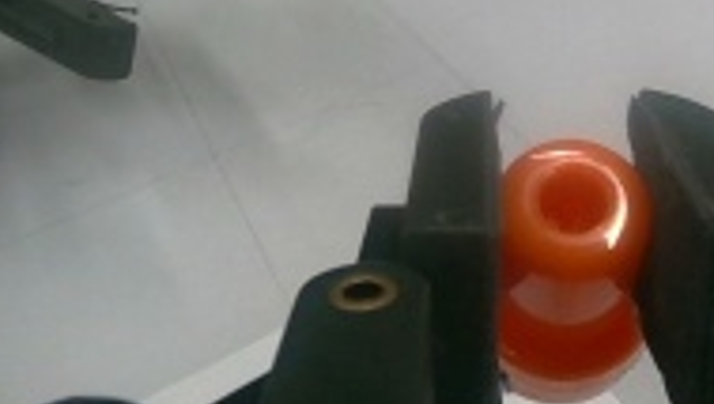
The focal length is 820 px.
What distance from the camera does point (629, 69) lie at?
286 mm

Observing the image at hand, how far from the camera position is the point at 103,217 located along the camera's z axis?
0.296 meters

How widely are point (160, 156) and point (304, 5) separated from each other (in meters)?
0.106

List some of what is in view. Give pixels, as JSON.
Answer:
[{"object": "orange stamp", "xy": [572, 254]}]

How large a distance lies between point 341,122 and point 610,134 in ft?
0.320

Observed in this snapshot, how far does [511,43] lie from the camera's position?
316 mm

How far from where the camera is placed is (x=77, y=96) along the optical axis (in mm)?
359

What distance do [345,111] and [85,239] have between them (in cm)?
9.7

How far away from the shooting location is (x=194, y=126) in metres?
0.324

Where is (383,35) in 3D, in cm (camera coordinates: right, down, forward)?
(1.2, -6.9, 34.1)

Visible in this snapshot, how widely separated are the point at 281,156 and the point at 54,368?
0.314ft

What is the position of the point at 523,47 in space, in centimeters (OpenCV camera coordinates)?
(6.5, -6.0, 31.1)

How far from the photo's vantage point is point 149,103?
13.51 inches

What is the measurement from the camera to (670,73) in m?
0.279

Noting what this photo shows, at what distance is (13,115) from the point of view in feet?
1.181
